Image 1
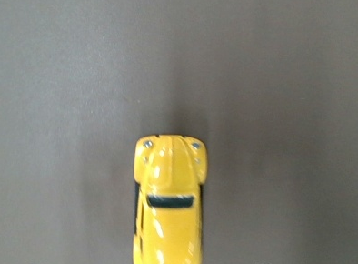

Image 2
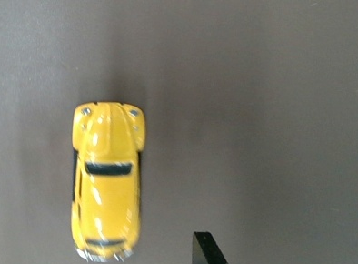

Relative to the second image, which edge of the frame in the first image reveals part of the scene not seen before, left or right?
left
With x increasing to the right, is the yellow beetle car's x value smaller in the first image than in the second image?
no
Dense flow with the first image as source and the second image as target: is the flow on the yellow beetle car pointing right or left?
left
